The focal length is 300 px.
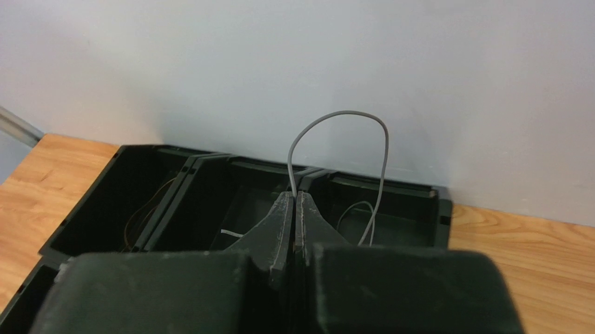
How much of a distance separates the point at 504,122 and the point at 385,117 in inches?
2.92

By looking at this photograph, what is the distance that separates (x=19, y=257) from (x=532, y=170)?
0.618 meters

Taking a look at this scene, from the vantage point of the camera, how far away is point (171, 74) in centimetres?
26.7

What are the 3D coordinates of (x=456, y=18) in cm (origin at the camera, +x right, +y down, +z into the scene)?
(7.9, -7.2, 14.3)

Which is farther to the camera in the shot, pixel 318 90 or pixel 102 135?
pixel 102 135

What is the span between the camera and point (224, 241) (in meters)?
0.343

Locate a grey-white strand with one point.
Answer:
(340,112)

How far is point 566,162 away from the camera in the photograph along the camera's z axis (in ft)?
0.655

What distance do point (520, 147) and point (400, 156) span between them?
0.084 m

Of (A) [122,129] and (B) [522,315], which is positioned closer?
(B) [522,315]

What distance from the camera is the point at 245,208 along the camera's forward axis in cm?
35.8

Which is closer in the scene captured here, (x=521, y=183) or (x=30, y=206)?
(x=521, y=183)

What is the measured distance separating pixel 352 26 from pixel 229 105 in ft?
0.485

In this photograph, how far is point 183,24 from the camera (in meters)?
0.208

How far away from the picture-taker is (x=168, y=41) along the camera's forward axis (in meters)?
0.229

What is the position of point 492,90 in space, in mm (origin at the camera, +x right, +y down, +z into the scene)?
(115, -44, 171)

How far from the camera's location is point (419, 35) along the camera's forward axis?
0.157m

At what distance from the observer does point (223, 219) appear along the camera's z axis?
1.169ft
